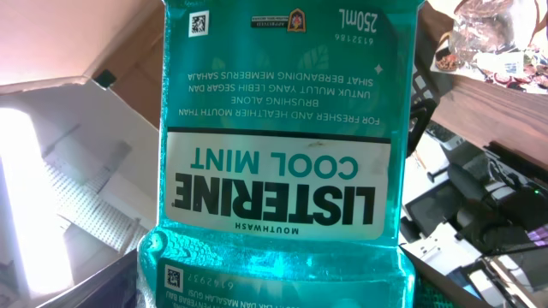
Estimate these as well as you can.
1. End effector frame, image vertical: up or down toward the small square code located at (x=199, y=24)?
up
2. Robot, how far forward along the approach axis is the small square code located at (x=199, y=24) from your fingertips in meters? Number only.
0.009
3. How far do I need to slide sideways to line up with the small square code located at (x=199, y=24) in meters? Number only. Count left as positive.
0.019
